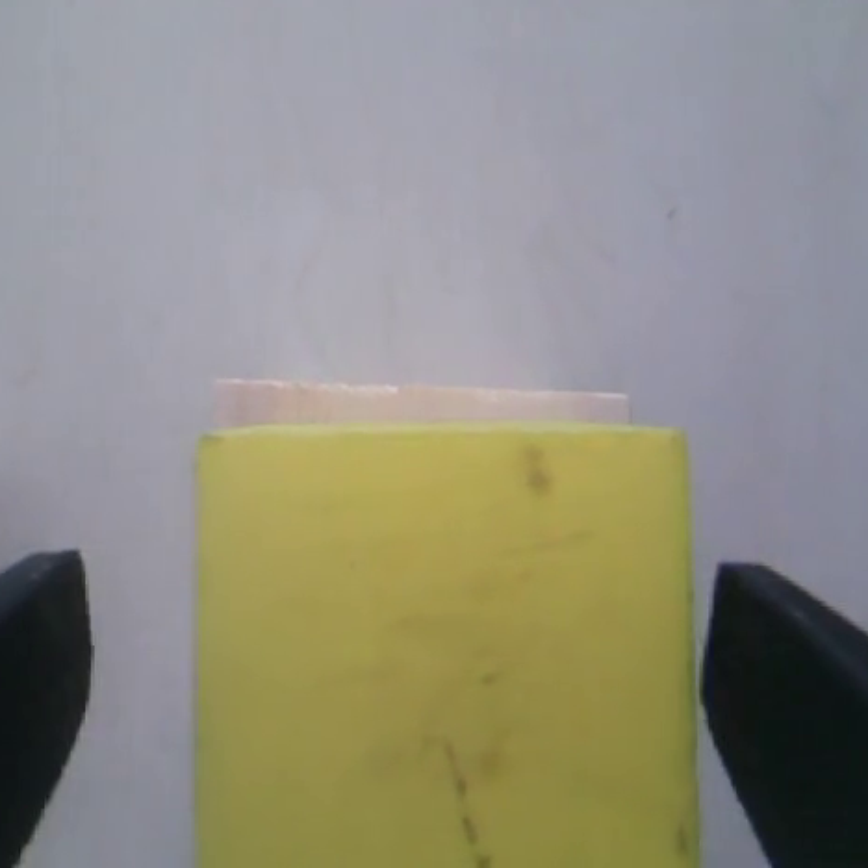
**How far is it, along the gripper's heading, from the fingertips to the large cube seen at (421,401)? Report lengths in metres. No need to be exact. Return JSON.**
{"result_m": 0.06}

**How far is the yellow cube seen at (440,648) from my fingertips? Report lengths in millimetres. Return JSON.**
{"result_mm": 14}

